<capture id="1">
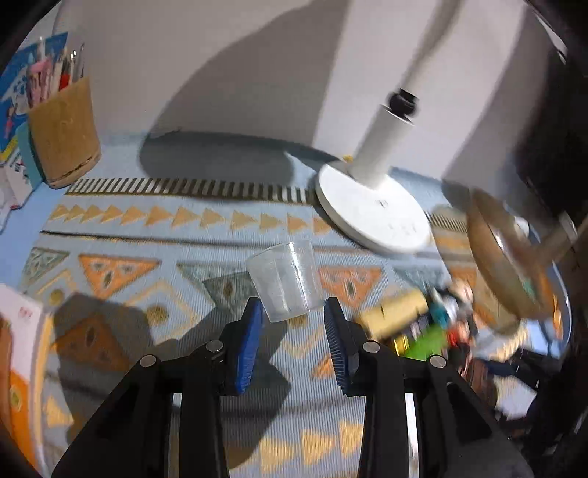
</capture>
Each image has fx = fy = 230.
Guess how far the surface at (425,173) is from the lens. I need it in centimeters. 35.5
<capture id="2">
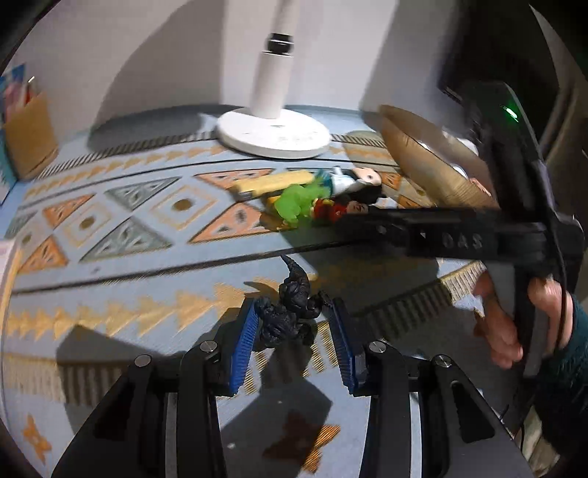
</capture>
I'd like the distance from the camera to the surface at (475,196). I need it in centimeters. 19.7
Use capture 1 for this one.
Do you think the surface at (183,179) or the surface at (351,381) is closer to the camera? surface at (351,381)
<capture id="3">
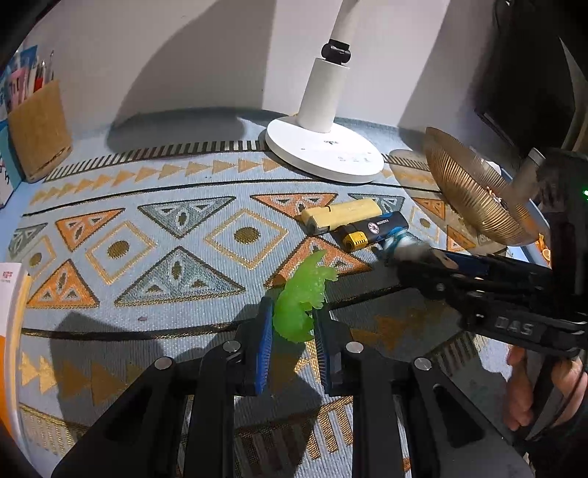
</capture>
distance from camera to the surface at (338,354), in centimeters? 7.3
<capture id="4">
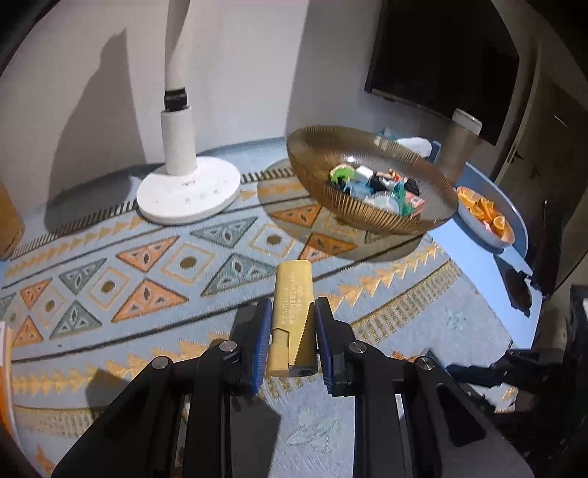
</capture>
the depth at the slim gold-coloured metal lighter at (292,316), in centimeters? 11.1
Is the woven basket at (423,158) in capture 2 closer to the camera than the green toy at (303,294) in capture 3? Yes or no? No
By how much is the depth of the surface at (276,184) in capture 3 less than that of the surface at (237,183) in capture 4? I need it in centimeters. 9.3
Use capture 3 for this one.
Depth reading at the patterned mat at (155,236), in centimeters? 14.5
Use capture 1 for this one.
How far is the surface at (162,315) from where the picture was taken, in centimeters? 13.2
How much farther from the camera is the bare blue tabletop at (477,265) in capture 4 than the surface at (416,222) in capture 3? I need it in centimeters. 5.7
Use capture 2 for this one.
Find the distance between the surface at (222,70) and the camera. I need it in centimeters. 26.8
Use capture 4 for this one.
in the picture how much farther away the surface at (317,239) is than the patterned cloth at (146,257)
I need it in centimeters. 5.6
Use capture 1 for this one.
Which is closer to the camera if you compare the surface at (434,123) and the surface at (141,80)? surface at (141,80)
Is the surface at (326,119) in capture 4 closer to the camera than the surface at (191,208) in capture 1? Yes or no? No
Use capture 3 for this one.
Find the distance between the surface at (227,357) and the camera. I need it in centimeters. 7.0
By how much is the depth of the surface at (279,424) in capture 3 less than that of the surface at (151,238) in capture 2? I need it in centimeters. 6.1
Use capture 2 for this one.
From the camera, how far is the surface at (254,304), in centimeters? 10.8
